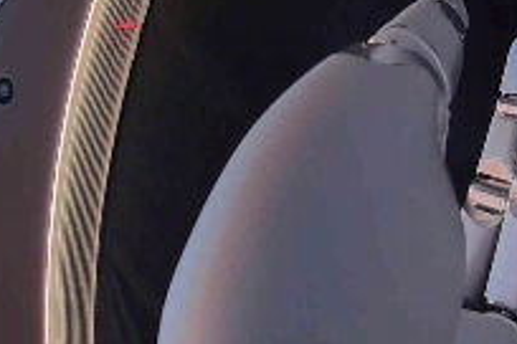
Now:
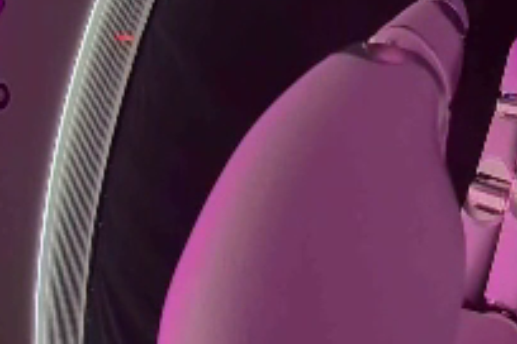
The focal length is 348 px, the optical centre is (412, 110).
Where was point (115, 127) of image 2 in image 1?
[119, 118]
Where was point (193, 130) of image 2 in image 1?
[198, 115]
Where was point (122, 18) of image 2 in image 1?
[123, 8]
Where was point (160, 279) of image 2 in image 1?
[169, 264]
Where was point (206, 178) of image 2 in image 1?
[212, 162]
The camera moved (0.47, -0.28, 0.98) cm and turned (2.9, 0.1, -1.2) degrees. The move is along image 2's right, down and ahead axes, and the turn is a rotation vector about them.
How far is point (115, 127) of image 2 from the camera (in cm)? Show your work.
Match in image 1: (119, 118)
Lens distortion: too large to triangulate
Depth ≈ 99.4 cm
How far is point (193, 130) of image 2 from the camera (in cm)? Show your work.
Match in image 1: (198, 115)
Lens distortion: too large to triangulate
Depth ≈ 84.9 cm
